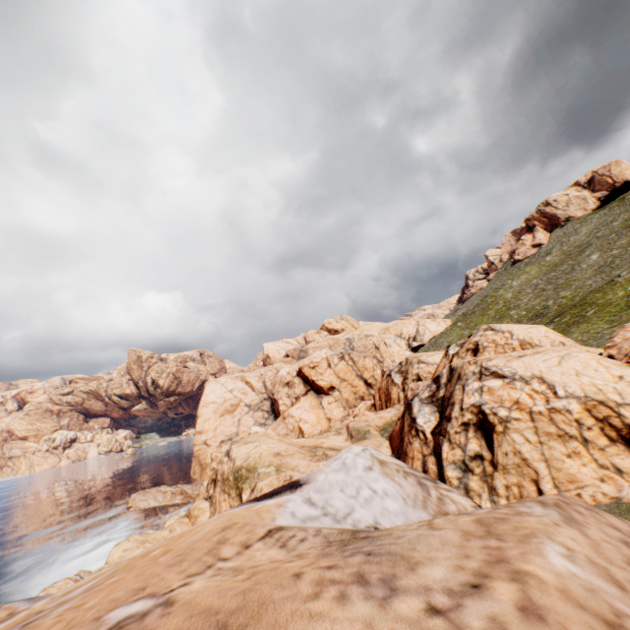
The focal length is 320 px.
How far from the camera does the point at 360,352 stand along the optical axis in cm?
7125

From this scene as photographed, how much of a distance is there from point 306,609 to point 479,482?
15.2 metres

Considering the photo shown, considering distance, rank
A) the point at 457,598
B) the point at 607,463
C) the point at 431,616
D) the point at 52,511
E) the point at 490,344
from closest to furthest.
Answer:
1. the point at 431,616
2. the point at 457,598
3. the point at 607,463
4. the point at 490,344
5. the point at 52,511

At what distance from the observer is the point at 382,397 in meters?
51.4

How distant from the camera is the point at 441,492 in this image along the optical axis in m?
6.73

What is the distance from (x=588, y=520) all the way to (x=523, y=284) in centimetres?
8357

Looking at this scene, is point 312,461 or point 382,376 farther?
point 382,376

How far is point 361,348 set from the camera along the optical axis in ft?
235

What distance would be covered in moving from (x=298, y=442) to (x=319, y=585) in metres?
35.3

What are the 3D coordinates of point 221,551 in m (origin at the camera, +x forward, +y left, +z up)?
(3.64, 1.08, -2.74)

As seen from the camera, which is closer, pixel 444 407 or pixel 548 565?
pixel 548 565

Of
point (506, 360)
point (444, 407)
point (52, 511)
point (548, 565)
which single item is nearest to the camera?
point (548, 565)

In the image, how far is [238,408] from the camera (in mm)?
74438

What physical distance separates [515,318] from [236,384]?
63475 millimetres

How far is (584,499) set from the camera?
11.2 meters

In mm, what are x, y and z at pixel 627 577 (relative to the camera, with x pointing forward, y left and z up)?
(2443, -2424, -2035)

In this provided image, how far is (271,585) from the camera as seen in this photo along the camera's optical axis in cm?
248

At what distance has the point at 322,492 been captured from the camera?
5723mm

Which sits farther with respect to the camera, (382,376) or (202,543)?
(382,376)

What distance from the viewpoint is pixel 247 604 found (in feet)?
7.50

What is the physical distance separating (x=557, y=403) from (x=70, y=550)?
5158 centimetres

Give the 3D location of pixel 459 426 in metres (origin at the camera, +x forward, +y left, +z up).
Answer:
(15.65, -7.16, -5.55)

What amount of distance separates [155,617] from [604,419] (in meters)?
15.8
